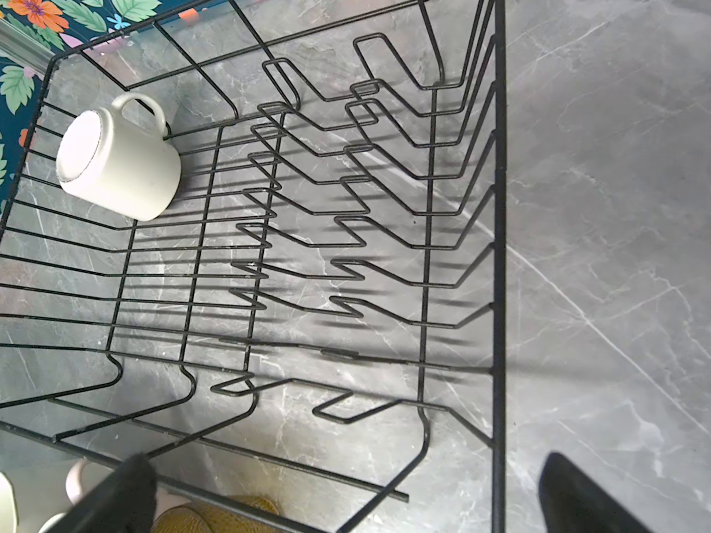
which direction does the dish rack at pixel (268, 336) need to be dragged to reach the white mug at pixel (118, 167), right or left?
left
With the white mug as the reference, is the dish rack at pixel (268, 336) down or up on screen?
down
